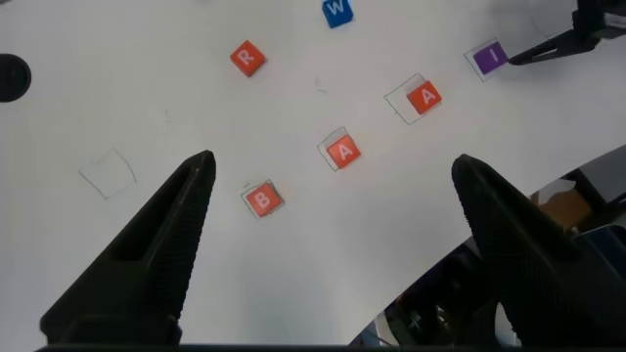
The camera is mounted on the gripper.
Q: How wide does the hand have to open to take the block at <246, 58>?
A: approximately 34mm
